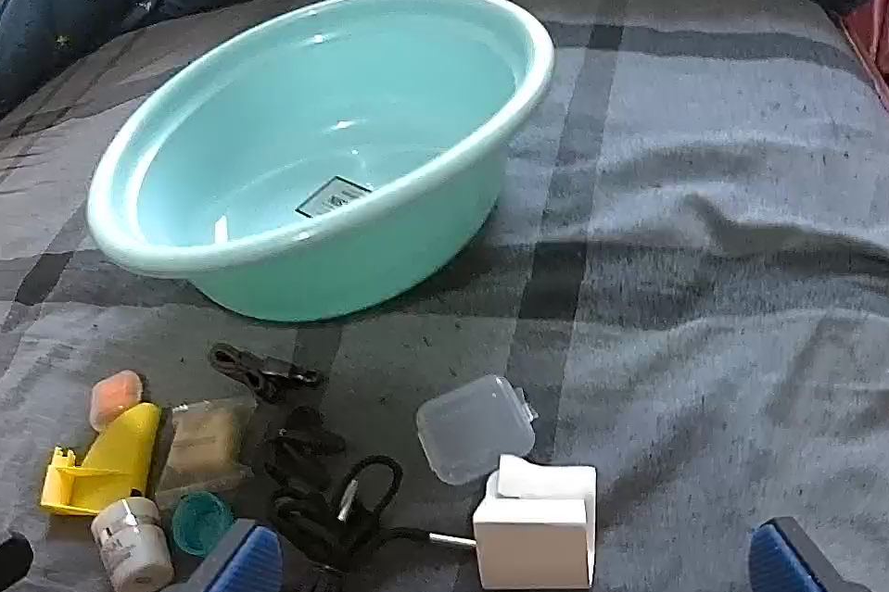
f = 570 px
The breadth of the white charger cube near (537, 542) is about 4.0cm.
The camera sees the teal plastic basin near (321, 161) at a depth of 37.3cm.
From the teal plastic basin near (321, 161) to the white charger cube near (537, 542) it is 31.3cm.
